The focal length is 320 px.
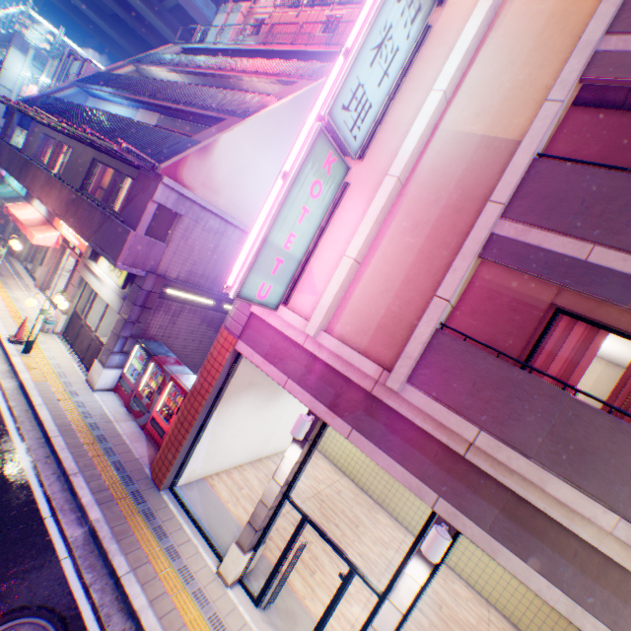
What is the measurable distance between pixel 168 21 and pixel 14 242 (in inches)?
1364

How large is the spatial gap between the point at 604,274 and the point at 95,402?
12792 millimetres

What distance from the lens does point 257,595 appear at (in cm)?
669

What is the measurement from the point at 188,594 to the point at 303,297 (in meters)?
6.38

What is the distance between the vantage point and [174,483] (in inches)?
329

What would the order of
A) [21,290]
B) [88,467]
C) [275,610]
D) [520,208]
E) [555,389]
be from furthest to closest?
[21,290], [88,467], [275,610], [520,208], [555,389]

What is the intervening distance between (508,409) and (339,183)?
5.10m

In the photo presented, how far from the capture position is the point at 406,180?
248 inches

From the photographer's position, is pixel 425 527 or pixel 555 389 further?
pixel 425 527

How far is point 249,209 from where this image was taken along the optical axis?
12.1 meters

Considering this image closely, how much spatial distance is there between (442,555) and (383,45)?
884 cm

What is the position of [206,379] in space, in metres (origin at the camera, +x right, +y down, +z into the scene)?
(-2.77, 1.61, 8.01)

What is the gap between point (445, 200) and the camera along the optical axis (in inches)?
231

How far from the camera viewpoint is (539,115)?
5.03m

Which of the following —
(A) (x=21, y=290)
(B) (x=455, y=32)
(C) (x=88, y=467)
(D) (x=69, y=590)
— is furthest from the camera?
(A) (x=21, y=290)

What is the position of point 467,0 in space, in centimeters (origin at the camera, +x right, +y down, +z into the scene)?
(305, -631, 632)

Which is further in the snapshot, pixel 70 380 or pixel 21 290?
pixel 21 290

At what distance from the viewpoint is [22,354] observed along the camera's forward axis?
10406 millimetres

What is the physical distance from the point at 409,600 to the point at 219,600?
3.90 m

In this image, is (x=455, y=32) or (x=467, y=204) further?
(x=455, y=32)

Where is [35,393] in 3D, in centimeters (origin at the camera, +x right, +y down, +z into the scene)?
(-807, 226, 911)

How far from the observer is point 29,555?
18.8 feet

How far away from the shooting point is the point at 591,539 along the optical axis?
4094 mm
